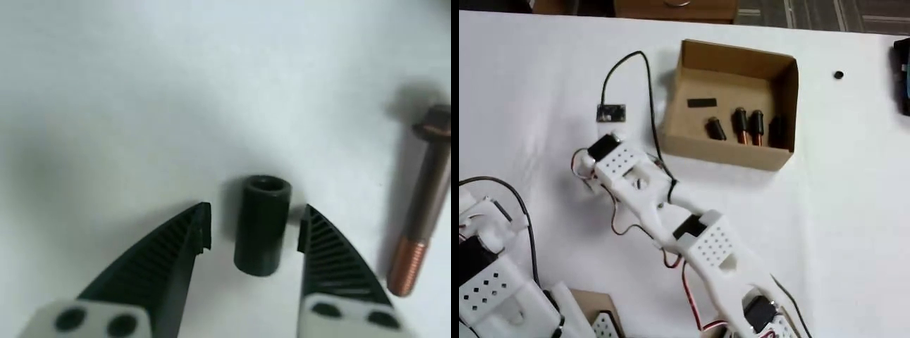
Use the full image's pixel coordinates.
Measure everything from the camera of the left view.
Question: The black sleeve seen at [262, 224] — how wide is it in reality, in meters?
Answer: 0.018 meters.

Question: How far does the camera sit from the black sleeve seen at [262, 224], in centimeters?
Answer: 12.0 centimeters.

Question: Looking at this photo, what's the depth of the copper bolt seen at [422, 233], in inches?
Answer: 4.8 inches.

